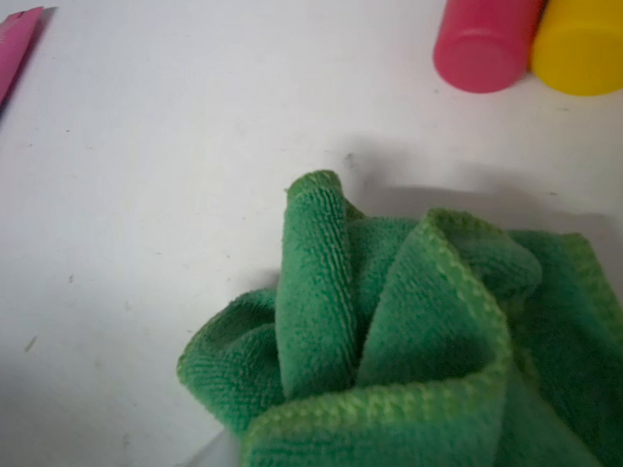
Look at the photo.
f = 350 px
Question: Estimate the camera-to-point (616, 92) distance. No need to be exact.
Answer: 9 cm

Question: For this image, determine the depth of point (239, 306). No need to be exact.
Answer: 9 cm

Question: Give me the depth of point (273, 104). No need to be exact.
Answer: 12 cm

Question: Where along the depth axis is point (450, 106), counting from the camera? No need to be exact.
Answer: 10 cm

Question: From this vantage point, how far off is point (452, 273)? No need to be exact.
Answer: 6 cm

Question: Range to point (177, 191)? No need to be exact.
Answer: 14 cm

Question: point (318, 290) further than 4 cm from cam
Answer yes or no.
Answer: yes

